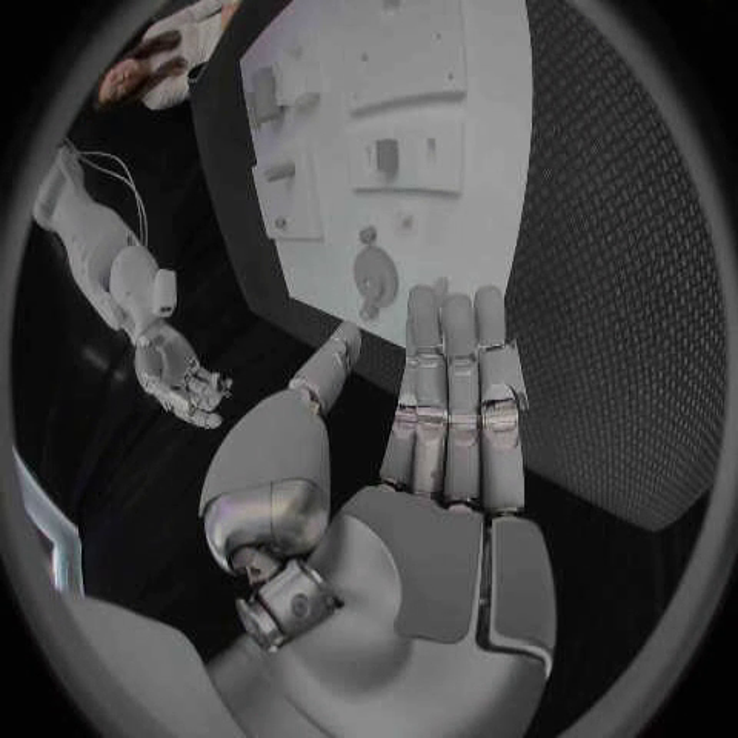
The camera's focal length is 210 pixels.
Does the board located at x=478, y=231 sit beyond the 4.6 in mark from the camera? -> Yes
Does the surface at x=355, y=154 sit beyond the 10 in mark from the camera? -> No
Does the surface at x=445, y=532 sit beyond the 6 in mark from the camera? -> No
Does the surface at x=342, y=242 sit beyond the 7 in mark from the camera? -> Yes
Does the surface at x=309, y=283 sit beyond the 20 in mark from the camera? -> No
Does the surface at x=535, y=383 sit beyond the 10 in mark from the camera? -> No
